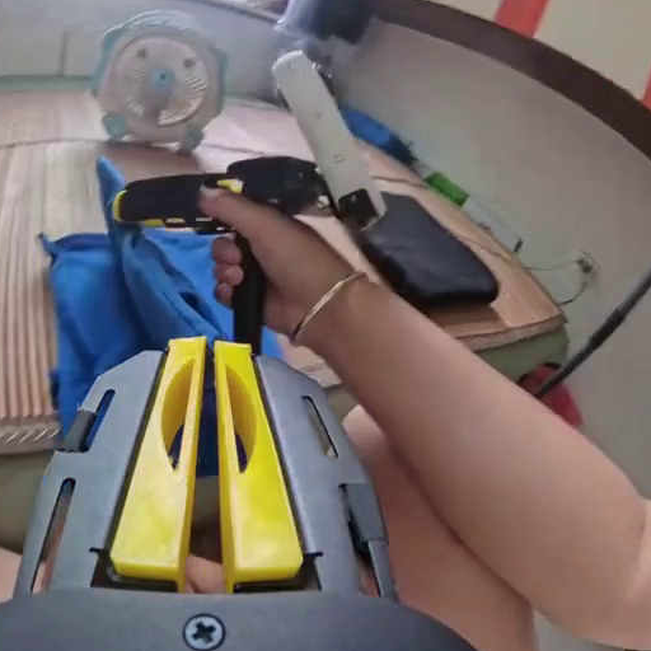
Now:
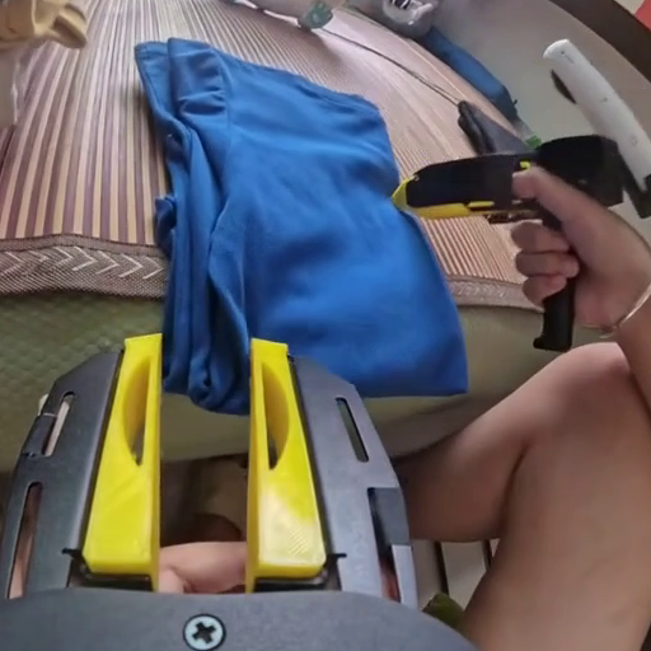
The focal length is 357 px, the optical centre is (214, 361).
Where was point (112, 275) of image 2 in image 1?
[16, 441]
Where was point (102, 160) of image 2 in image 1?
[4, 356]
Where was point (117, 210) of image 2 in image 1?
[23, 390]
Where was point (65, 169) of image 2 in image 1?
out of view
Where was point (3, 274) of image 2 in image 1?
out of view
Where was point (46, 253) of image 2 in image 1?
out of view
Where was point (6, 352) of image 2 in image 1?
out of view
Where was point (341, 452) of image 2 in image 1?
moved
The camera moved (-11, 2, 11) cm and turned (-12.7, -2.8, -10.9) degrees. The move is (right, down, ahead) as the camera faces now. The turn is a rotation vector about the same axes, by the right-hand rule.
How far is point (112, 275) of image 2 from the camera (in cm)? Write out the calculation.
Match in image 1: (16, 441)
Lens distortion: too large to triangulate
Depth by eye ≈ 18.8 cm
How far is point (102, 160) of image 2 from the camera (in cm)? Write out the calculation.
Match in image 1: (4, 356)
Lens distortion: too large to triangulate
Depth by eye ≈ 21.4 cm
